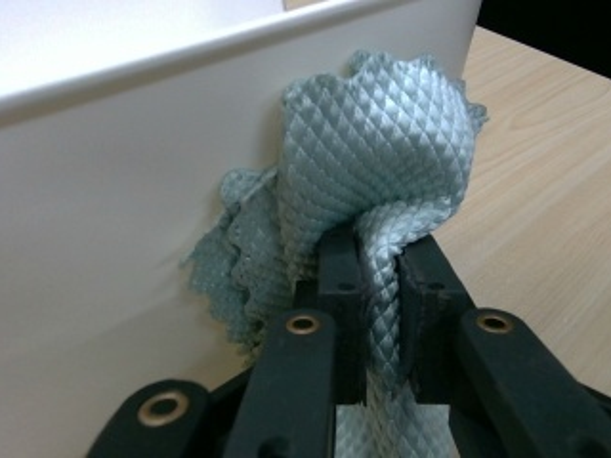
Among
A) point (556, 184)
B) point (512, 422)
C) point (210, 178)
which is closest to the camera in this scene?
point (512, 422)

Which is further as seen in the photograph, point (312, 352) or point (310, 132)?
point (310, 132)

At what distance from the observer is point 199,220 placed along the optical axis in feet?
0.324

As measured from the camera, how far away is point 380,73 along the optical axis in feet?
0.283

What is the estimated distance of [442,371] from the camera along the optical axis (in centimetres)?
7.6

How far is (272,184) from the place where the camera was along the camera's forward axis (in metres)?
0.097

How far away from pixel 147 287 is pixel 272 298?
0.105 ft

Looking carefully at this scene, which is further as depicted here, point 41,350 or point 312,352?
point 41,350

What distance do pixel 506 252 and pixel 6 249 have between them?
212 mm

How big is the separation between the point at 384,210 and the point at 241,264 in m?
0.040

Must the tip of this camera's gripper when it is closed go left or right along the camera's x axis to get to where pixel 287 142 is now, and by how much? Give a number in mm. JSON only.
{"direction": "left", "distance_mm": 23}

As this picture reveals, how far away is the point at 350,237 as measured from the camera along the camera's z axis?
0.095 meters

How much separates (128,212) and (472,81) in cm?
32.7

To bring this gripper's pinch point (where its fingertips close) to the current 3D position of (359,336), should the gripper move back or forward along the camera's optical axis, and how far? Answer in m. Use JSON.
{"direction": "back", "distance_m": 0.034}

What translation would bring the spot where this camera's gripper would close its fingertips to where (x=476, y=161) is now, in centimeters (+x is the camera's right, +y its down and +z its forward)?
(9.4, -5.2, 15.5)

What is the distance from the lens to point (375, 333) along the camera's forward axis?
86 millimetres

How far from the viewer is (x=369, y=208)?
0.097 m

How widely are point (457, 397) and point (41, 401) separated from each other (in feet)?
0.336

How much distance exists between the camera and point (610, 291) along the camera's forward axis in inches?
7.70

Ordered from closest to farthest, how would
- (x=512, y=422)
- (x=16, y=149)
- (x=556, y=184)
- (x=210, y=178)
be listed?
(x=512, y=422), (x=16, y=149), (x=210, y=178), (x=556, y=184)

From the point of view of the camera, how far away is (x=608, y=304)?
0.191 metres

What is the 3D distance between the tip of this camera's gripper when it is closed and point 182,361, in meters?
0.076

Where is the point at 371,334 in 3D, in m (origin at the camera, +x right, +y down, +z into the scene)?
(0.014, 0.022, 0.086)

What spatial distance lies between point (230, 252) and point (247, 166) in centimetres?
2.6

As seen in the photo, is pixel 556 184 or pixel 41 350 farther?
pixel 556 184

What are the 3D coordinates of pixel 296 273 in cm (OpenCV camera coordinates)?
(-0.2, 1.1, 10.4)

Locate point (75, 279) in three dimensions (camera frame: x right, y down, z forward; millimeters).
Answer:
(-49, 11, 92)
